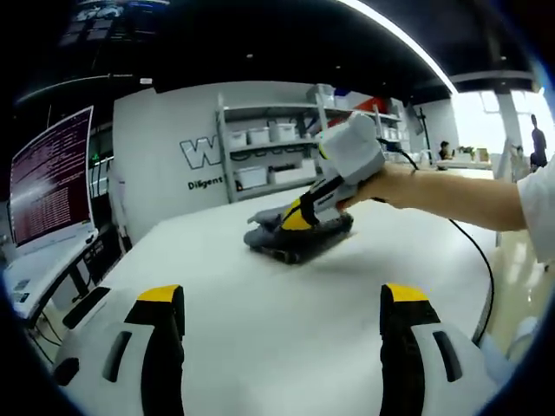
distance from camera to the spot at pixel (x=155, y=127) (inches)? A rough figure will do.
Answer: Close to 82 in.
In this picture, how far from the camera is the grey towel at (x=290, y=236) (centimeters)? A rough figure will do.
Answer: About 31 cm from the camera.
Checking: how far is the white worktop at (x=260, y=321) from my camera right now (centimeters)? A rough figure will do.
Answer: About 18 cm from the camera.
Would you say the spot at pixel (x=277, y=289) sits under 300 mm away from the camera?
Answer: Yes.
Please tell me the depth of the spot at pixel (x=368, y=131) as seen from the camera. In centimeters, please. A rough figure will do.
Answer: Looks like 18 cm.
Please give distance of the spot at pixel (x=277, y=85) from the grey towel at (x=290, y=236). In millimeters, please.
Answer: Estimated: 3410 mm.
